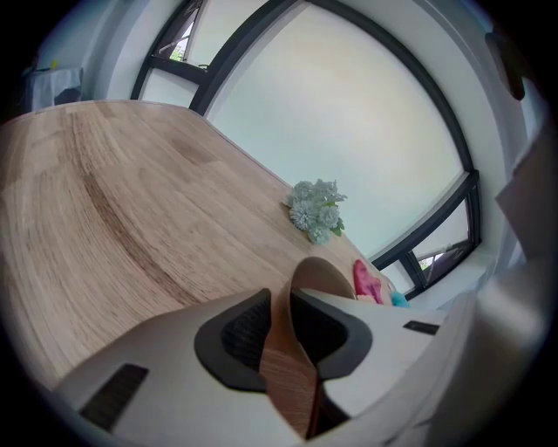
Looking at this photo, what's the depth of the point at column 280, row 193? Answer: That's 12.9 inches.
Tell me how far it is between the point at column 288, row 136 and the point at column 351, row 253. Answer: Around 25.2 inches.
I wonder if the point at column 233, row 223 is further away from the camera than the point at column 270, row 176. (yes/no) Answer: no
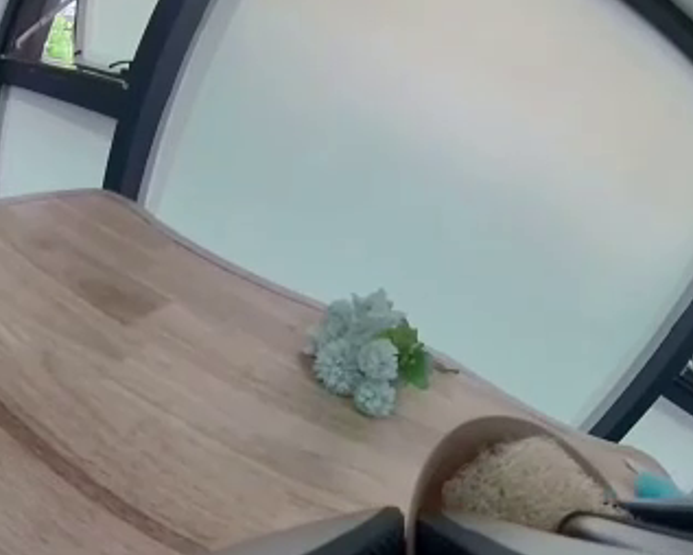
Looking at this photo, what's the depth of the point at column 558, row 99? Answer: That's 26.4 inches.
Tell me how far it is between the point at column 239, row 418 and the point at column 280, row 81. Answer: Around 31.7 inches.
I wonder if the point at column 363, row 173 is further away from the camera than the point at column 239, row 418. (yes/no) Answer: yes
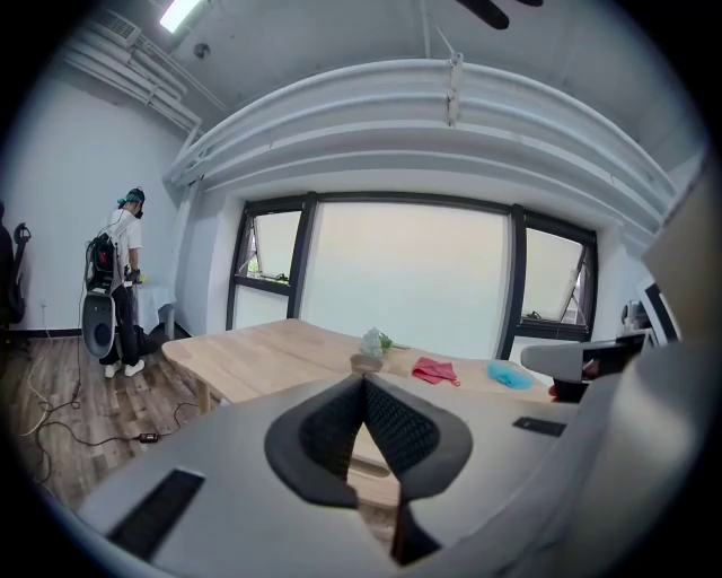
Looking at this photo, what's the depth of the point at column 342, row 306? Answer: That's 51.8 inches.
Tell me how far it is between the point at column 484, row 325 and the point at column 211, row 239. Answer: Around 98.9 inches.
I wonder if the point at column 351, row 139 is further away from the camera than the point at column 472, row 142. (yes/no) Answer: yes
